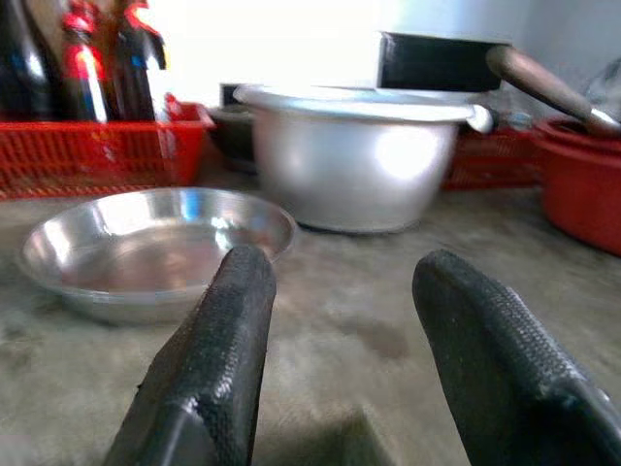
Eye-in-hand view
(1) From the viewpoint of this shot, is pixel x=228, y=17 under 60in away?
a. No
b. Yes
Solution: b
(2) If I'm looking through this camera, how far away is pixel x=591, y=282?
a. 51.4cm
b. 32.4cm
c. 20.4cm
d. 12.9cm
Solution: b
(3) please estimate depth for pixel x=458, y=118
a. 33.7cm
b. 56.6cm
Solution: a
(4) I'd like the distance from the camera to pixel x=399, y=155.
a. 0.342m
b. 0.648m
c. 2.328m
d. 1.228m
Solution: a
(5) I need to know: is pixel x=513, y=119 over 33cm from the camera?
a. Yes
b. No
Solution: a
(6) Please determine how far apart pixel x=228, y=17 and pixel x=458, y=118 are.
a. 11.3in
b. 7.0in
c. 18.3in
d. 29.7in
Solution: c
